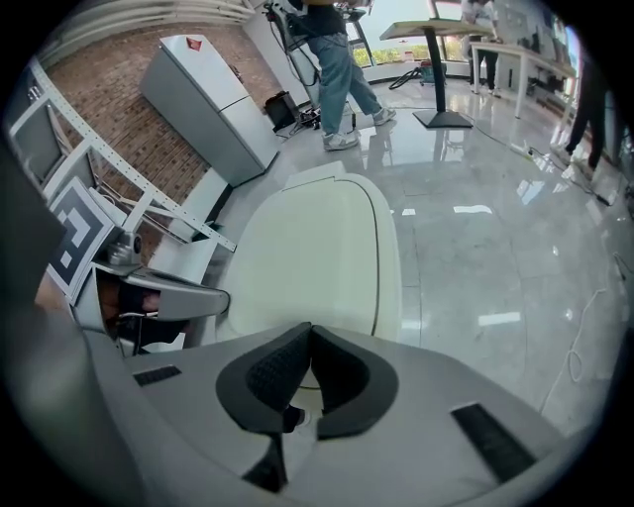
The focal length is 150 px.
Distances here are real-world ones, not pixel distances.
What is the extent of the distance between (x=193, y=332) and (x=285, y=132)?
2.582 m

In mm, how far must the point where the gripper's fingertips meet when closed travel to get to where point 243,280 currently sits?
98

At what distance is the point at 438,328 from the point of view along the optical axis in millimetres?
335

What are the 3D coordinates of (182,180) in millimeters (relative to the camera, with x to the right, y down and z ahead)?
(-1209, -669, 1037)

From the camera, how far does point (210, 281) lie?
90.5cm

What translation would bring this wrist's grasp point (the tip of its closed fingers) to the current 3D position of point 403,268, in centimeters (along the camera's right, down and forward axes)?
(30.6, -0.1, 35.1)

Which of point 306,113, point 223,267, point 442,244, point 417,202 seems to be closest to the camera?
point 442,244

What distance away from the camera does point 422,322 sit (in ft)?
1.193

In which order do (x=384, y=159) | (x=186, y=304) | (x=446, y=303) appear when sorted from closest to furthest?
(x=186, y=304) → (x=446, y=303) → (x=384, y=159)

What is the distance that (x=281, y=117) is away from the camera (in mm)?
1933

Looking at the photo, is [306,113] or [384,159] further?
[306,113]

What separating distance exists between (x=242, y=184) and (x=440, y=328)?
1.863 meters

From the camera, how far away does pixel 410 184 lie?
58.7 centimetres

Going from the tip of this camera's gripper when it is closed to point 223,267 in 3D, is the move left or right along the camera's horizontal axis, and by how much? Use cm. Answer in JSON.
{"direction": "left", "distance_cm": 59.6}

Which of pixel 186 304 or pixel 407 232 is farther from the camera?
pixel 407 232

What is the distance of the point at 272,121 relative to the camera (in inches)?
79.27

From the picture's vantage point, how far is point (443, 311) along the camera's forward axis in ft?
1.141

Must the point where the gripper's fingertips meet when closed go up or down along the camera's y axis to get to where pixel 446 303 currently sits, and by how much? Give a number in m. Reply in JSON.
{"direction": "down", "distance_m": 0.098}

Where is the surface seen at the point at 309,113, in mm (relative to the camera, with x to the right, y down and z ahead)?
(-58, -1713, 1441)

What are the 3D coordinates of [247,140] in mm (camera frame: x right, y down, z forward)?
(-553, -936, 1005)

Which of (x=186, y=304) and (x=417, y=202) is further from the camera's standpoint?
(x=417, y=202)

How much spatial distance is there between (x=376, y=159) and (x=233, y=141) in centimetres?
112.4

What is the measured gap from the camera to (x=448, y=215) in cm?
45.6

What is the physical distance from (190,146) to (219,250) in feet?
3.763

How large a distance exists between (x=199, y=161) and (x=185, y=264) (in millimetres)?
1100

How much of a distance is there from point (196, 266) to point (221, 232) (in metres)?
0.504

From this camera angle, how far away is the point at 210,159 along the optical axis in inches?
45.61
